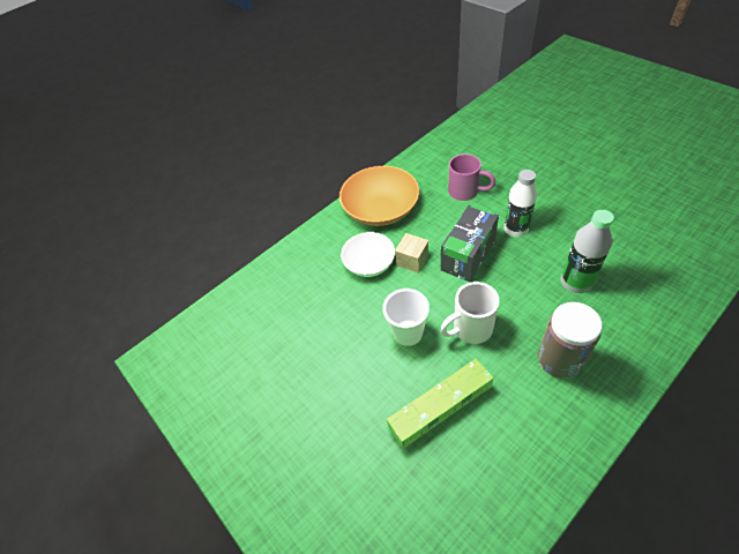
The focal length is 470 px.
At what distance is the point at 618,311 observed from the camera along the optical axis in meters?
0.862

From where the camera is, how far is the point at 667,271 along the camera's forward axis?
90.1 cm

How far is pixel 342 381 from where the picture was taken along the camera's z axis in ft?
2.744

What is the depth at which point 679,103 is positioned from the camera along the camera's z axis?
119.6cm

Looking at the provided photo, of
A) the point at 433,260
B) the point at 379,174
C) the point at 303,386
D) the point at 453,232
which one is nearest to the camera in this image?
the point at 303,386

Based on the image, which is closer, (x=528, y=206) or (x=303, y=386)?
(x=303, y=386)

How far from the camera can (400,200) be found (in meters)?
1.085

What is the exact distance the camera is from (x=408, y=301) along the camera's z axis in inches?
33.60

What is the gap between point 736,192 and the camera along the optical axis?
3.284 feet

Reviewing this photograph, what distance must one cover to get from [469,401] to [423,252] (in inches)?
12.03

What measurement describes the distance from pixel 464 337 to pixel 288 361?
327 millimetres

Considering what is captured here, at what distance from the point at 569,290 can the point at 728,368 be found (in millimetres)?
890

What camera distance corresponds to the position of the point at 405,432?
734 millimetres

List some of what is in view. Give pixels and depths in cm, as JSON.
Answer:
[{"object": "cup", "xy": [407, 313], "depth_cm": 87.7}, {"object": "bowl", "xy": [367, 254], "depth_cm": 100.0}, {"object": "bottle", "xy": [521, 204], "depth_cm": 91.8}, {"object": "box", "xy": [469, 242], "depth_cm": 89.3}]

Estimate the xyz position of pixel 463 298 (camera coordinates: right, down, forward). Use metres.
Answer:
(0.169, 0.038, 0.848)

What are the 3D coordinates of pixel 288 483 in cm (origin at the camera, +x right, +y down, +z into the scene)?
(-12.8, 32.5, 74.2)

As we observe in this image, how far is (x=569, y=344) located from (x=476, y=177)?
45.3cm

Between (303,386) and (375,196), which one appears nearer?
(303,386)
